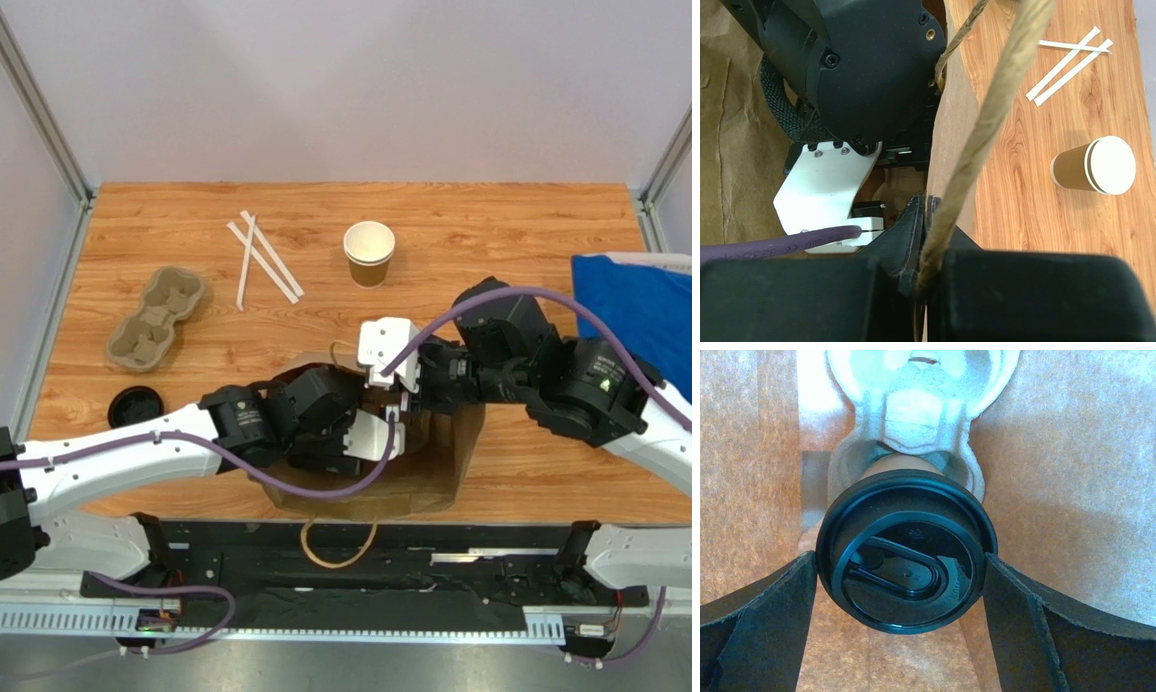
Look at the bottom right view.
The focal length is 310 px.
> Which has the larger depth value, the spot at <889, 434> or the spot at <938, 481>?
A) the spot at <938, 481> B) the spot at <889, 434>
B
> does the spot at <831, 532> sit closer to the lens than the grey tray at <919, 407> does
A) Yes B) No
A
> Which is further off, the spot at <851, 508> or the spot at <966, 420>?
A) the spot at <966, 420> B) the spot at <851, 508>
A
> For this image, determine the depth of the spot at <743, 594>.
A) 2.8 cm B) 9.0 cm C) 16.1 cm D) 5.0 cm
B
